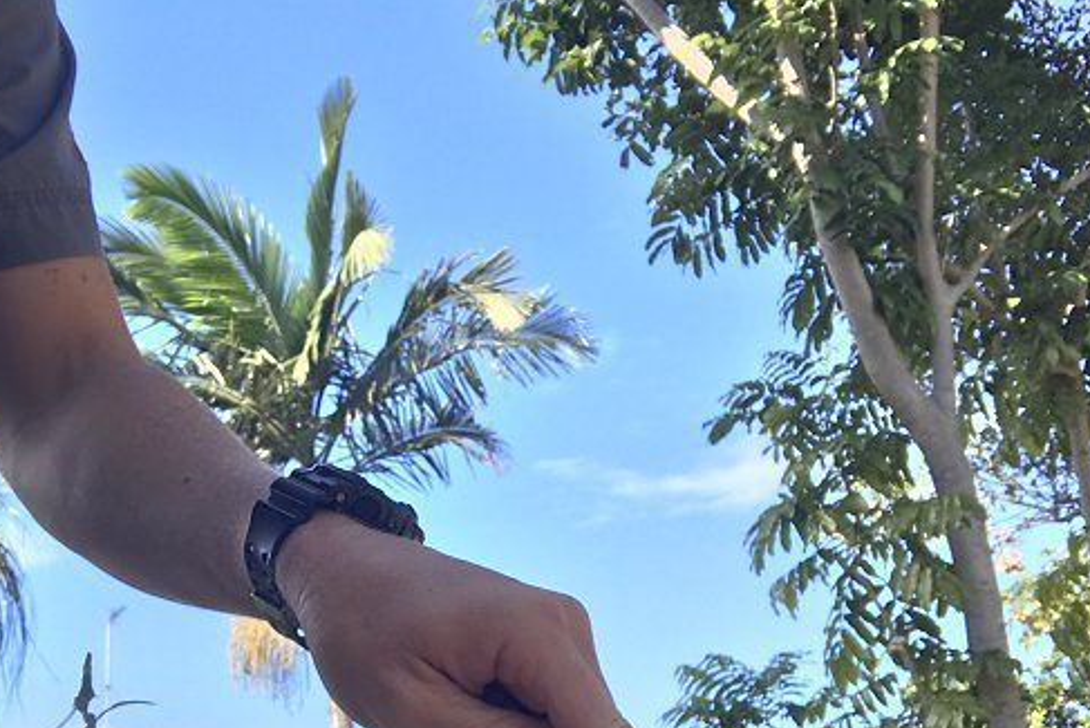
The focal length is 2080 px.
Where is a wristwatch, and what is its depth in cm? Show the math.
Location: (298, 511)
Opposite edges: (249, 581), (368, 482)
Span in the image = √((368 − 249)² + (581 − 482)²) = 155 px
Physical span ≈ 5.5 cm
Distance = focal length × physical span / span in the image = 2080 × 5.5 / 155 = 73.8 cm
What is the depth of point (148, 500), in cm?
78.9
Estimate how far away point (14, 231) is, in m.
0.804
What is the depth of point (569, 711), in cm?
65.3
